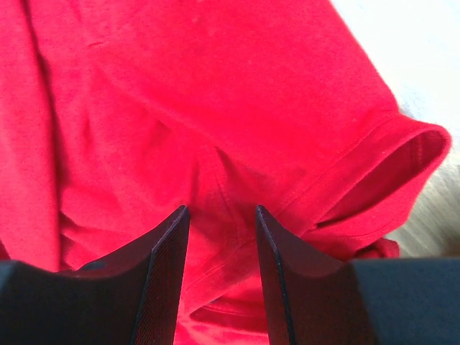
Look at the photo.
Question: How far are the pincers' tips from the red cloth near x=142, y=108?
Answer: ~7.0 cm

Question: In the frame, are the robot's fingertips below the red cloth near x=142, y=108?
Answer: yes

